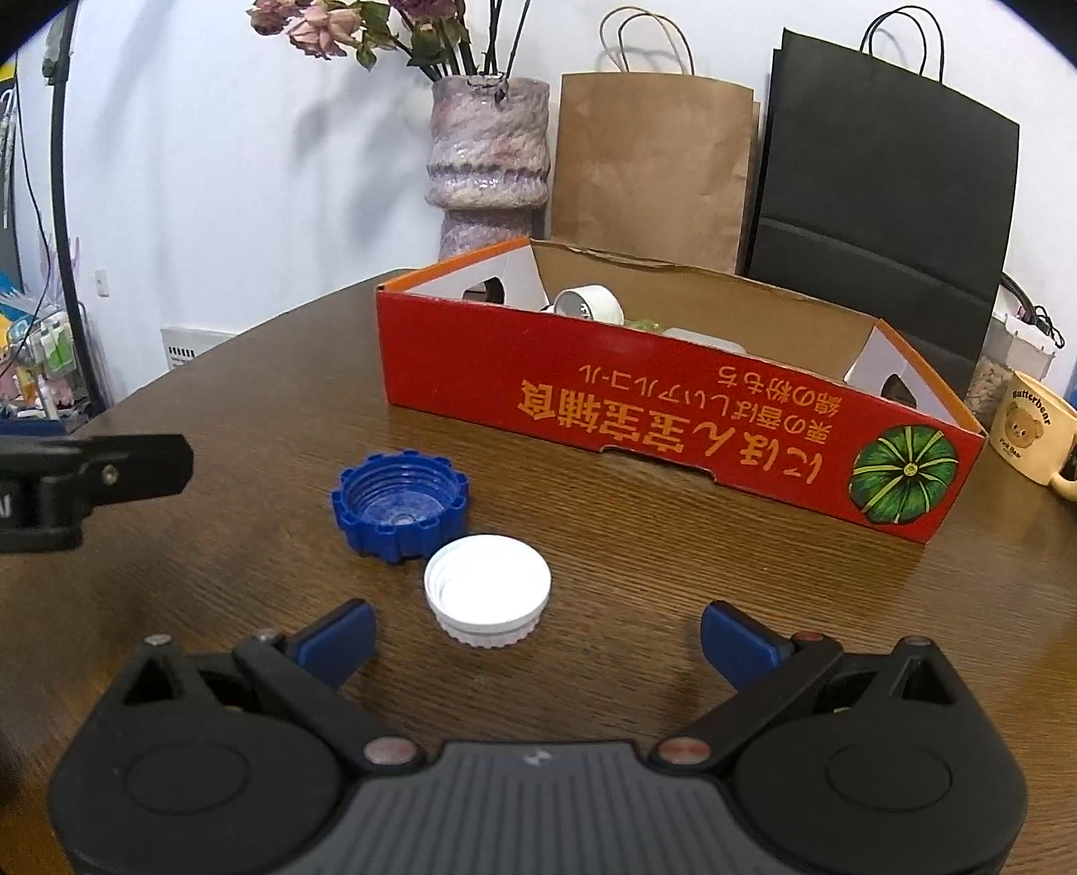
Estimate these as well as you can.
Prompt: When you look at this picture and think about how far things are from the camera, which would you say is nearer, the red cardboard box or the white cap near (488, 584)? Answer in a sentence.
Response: Between the red cardboard box and the white cap near (488, 584), the lens is nearest to the white cap.

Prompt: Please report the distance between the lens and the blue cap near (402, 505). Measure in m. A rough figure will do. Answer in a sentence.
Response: The blue cap near (402, 505) is at a depth of 0.19 meters.

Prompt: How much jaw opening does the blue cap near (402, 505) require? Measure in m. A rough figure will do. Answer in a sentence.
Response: A grasp on the blue cap near (402, 505) requires a jaw opening of about 0.05 meters.

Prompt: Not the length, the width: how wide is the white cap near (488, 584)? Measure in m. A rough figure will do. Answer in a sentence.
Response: The width across the white cap near (488, 584) works out to 0.04 meters.

